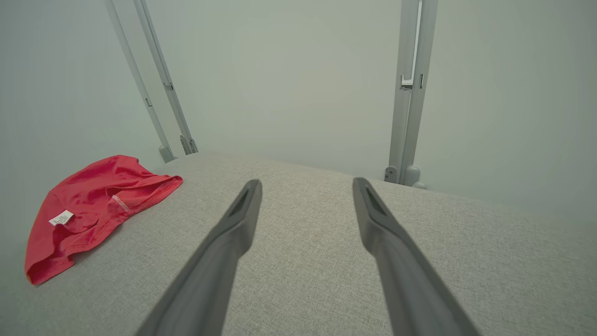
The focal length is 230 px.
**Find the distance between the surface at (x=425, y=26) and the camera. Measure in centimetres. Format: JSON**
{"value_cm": 51.6}

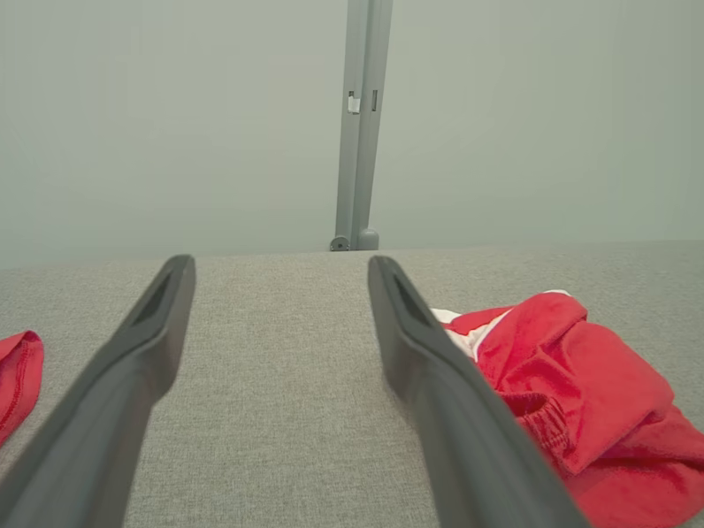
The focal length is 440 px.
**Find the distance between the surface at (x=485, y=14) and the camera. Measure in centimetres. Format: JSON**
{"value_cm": 70.8}

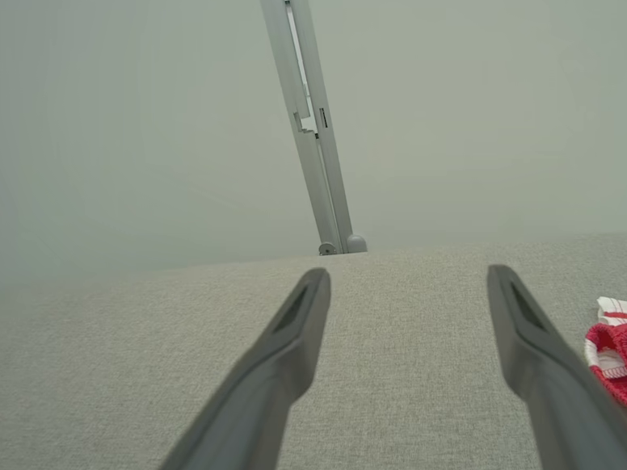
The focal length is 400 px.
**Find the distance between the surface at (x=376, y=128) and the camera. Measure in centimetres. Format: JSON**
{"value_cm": 73.3}

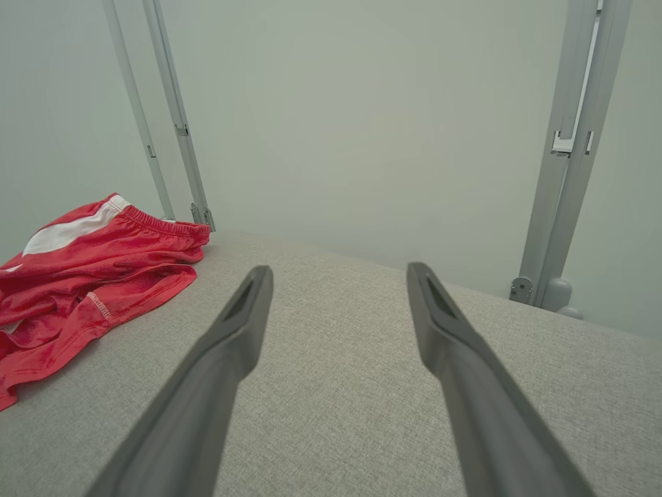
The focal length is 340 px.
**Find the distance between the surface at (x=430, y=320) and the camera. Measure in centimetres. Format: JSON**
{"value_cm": 8.6}

